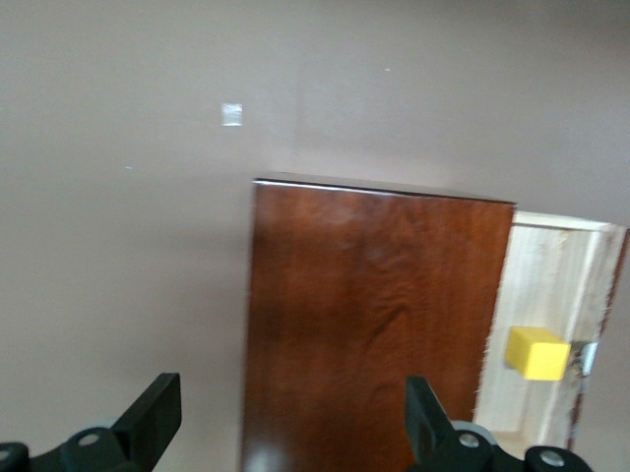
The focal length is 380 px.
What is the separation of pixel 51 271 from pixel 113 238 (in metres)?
0.109

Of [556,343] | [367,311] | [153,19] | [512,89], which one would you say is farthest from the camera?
[512,89]

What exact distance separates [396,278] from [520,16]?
0.439 metres

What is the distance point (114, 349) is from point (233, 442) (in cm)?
25.0

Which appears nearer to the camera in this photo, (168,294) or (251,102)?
(251,102)

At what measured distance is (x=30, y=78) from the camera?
512 millimetres

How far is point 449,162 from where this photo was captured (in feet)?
1.868

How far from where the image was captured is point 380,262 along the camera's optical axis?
0.375 meters

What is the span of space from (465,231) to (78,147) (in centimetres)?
52.3

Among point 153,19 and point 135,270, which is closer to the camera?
point 153,19

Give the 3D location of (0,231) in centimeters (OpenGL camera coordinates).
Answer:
(-46.2, 1.3, -55.0)

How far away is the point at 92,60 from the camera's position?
512mm

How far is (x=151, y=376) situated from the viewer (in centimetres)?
60.9

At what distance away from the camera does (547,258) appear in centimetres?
48.7

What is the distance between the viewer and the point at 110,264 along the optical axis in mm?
569

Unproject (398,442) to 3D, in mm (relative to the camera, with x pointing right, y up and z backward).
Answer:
(89, -225, -420)

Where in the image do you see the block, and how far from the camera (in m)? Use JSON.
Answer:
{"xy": [536, 352], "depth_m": 0.458}

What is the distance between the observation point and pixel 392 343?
0.394 m
